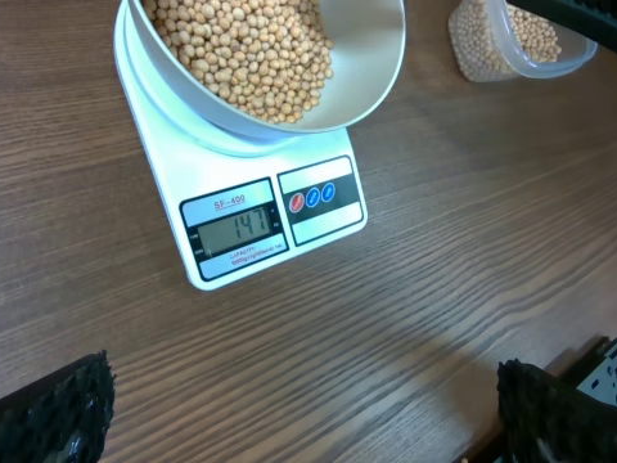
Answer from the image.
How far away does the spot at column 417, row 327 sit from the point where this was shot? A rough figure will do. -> Around 38 cm.
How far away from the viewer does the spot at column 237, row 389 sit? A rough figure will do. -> It's 29 cm away.
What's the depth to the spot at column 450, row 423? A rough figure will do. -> 39 cm.
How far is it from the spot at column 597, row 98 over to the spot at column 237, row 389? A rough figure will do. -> Around 61 cm.
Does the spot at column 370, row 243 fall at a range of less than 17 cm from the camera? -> No.
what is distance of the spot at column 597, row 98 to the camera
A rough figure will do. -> It's 57 cm away.
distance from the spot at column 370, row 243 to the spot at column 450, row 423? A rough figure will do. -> I get 19 cm.
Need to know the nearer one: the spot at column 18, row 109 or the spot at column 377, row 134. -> The spot at column 18, row 109, I think.
